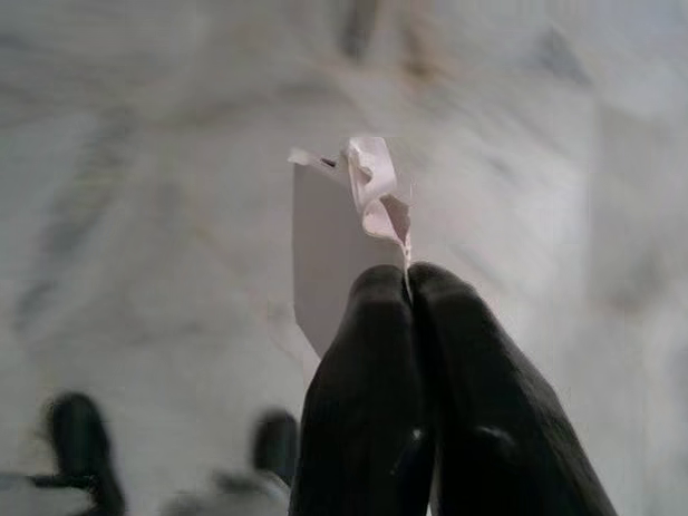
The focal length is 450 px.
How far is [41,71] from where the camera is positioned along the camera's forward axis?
31.94 inches

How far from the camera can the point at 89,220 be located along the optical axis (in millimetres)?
790

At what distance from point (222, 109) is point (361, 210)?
763 mm

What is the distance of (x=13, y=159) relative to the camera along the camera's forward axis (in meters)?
0.804

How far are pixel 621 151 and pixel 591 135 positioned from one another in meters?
0.060

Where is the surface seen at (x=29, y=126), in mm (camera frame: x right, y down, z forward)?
(-565, -236, 807)

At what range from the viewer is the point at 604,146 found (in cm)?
80.6

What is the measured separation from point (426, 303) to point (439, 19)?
2.829ft

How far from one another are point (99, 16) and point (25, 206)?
0.369 m

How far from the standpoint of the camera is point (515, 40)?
81.2 cm

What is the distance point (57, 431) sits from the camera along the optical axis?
0.661 m

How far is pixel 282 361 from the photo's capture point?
0.694m

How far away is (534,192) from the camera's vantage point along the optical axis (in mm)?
787

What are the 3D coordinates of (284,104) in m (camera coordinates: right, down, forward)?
(-0.105, -0.272, 0.801)

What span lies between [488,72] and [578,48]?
17.0 cm

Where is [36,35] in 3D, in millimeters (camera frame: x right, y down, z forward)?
(-556, -403, 814)

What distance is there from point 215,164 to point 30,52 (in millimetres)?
398

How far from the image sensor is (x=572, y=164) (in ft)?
2.623
